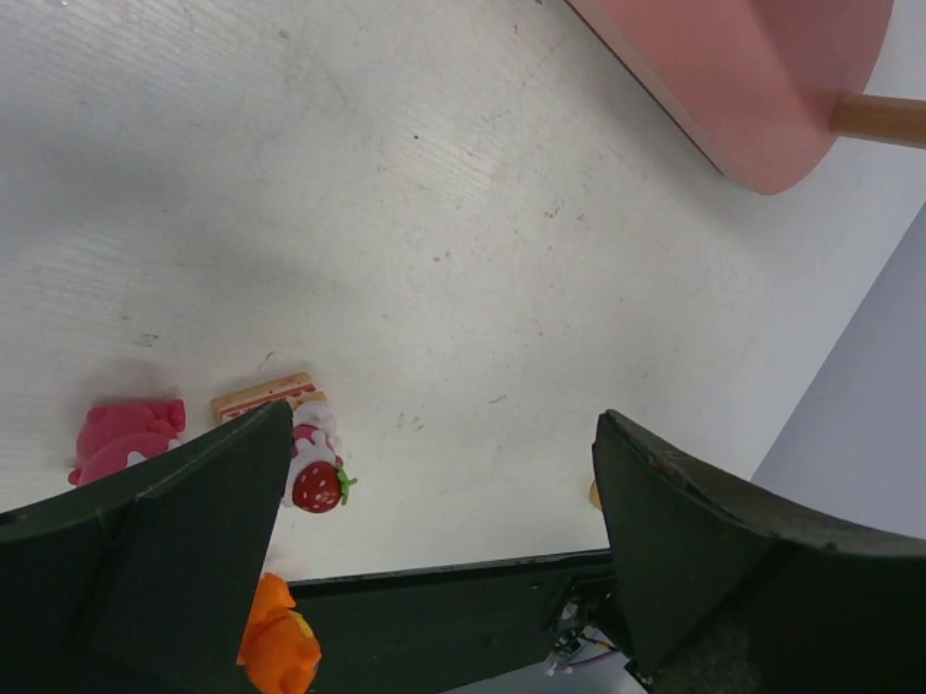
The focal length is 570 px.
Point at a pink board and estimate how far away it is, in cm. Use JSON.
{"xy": [750, 75], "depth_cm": 33.6}
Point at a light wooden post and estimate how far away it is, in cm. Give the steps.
Position in the image: (883, 119)
Edge pixels: (877, 140), (882, 97)
Size in the image = √((882 - 877)² + (140 - 97)²) = 43 px
Real size ≈ 2.9 cm
Depth = focal length · real size / size in the image = 570 · 2.9 / 43 = 38.4 cm
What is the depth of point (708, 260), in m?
0.47
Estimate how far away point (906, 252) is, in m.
0.77
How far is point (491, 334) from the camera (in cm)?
34.9
